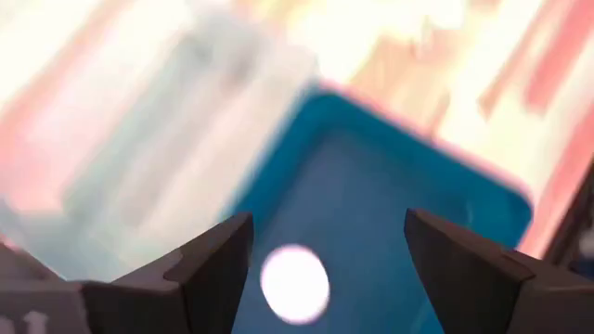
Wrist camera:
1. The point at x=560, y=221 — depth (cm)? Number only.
27.8
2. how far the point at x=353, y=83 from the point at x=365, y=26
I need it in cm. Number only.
7.1
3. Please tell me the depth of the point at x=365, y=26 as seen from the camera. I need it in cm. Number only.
33.3
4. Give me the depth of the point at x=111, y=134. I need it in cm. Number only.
32.8
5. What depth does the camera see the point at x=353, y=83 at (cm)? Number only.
32.0
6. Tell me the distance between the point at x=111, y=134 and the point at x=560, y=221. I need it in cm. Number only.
46.1
